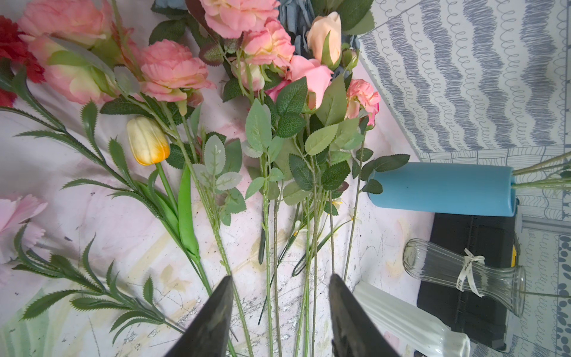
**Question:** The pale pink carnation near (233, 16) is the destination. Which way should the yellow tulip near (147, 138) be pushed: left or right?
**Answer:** right

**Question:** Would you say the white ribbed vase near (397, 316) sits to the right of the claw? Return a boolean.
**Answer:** True

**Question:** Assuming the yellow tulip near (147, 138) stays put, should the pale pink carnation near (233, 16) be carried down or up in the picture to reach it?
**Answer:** down

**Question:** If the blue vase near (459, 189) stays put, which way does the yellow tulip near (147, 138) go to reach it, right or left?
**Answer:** right

